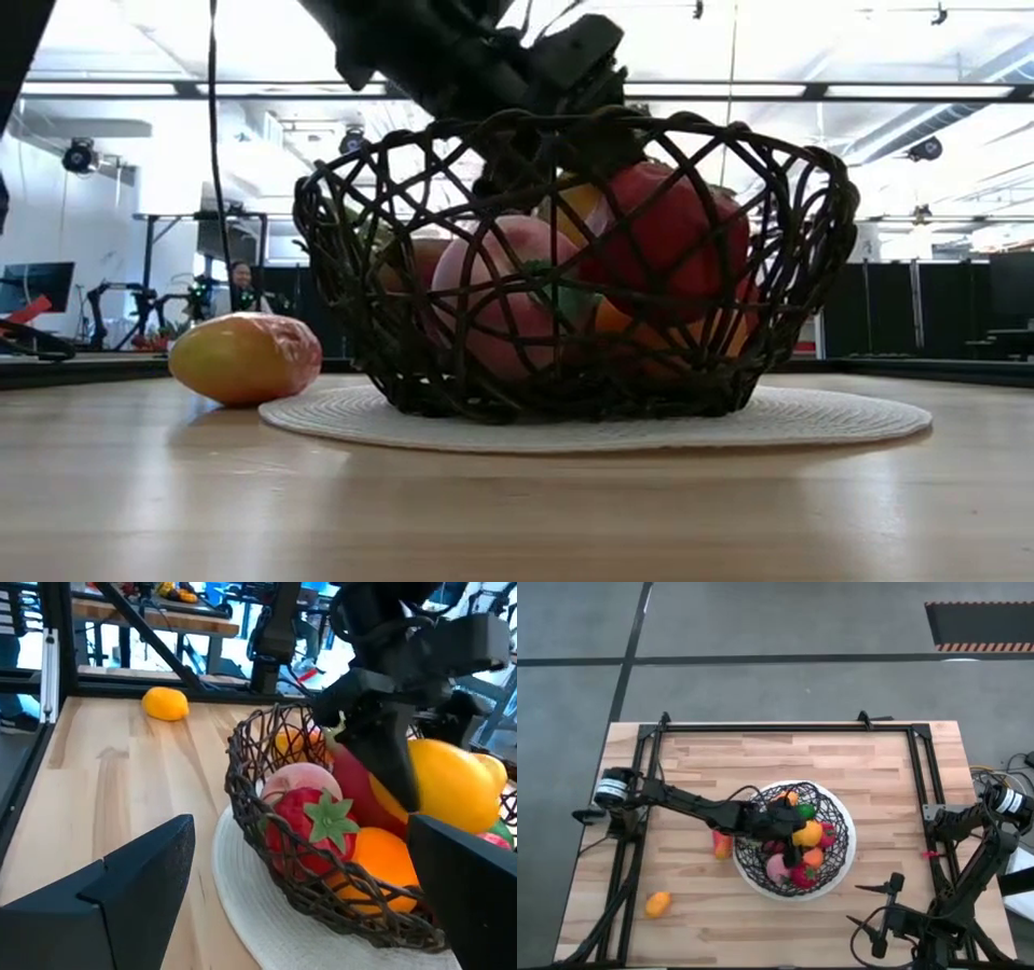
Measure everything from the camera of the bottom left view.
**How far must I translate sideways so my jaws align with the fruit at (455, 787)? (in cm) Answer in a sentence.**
My estimate is 11.3 centimeters to the right.

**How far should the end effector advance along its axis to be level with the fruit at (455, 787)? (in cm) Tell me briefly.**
About 12.8 centimeters.

